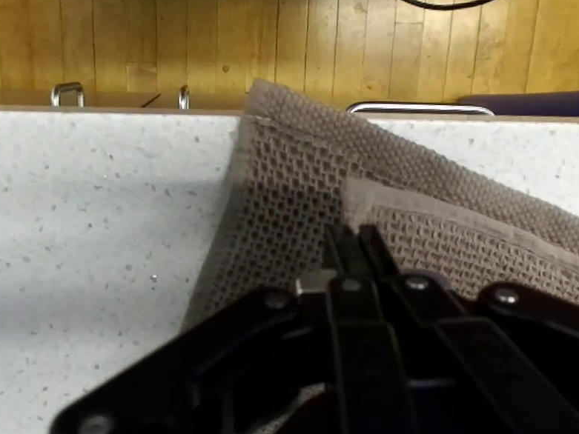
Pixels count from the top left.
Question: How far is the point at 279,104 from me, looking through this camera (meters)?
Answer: 0.226

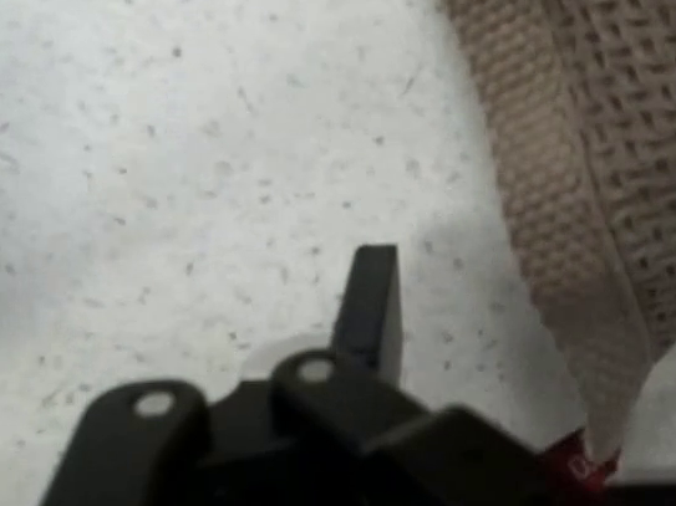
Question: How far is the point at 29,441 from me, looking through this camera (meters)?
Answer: 0.226

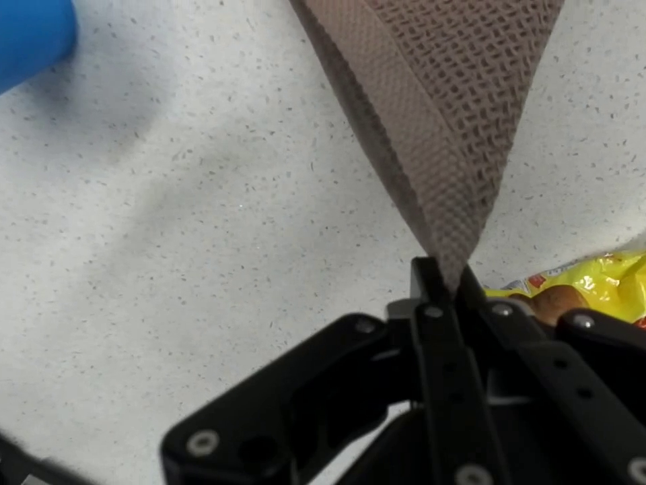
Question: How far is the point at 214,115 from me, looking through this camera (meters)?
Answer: 0.272

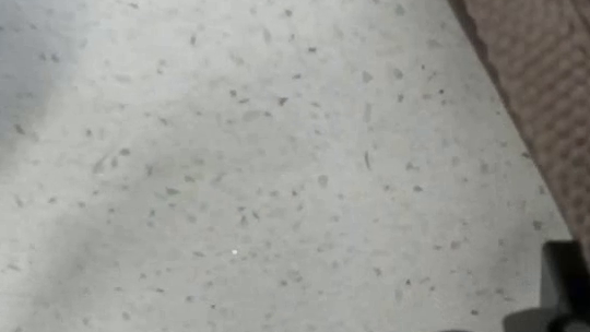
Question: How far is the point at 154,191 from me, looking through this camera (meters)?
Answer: 0.246

